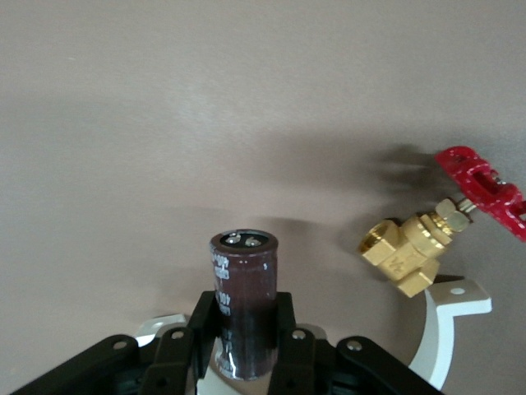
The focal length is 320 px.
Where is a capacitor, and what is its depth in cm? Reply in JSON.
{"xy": [243, 304], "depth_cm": 13.3}
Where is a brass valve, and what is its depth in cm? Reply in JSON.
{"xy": [411, 251], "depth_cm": 15.6}
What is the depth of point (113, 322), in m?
0.22
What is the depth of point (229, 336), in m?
0.14
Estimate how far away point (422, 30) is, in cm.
15.9
